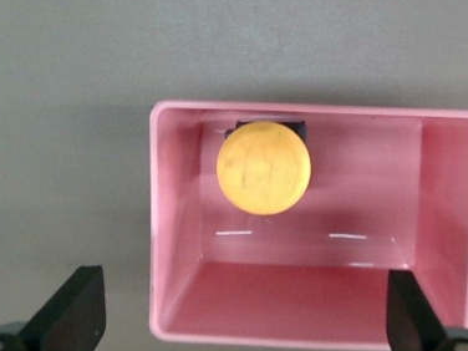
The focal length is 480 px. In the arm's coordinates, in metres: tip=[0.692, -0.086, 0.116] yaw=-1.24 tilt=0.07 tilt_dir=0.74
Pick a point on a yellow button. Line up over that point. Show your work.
Yellow button: at (264, 167)
Spot straight below the gripper: (267, 199)
Gap right in the picture: about 0.004 m
Gap up in the picture: about 0.033 m
Picture right, in the arm's axes = (cos(yaw), sin(yaw)) = (cos(-1.24), sin(-1.24)) = (0.325, -0.946)
Picture up, in the arm's axes = (-sin(yaw), cos(yaw)) = (0.946, 0.325)
Move = gap right * picture right + gap up * picture up = 0.004 * (0.325, -0.946) + 0.033 * (0.946, 0.325) = (0.033, 0.007) m
Goal = tip + move = (0.692, -0.086) + (0.033, 0.007) = (0.725, -0.079) m
Distance to move = sqrt(0.033^2 + 0.007^2) = 0.034 m
Lined up already (within 0.02 m)? 0.034 >= 0.02, so no
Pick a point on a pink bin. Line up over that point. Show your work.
Pink bin: at (316, 111)
Spot straight below the gripper: (267, 199)
Gap right in the picture: about 0.025 m
Gap up in the picture: about 0.055 m
Picture right, in the arm's axes = (cos(yaw), sin(yaw)) = (cos(-1.24), sin(-1.24)) = (0.325, -0.946)
Picture up, in the arm's axes = (-sin(yaw), cos(yaw)) = (0.946, 0.325)
Move = gap right * picture right + gap up * picture up = 0.025 * (0.325, -0.946) + 0.055 * (0.946, 0.325) = (0.060, -0.006) m
Goal = tip + move = (0.692, -0.086) + (0.060, -0.006) = (0.752, -0.092) m
Distance to move = sqrt(0.060^2 + (-0.006)^2) = 0.060 m
Lined up already (within 0.02 m)? 0.060 >= 0.02, so no
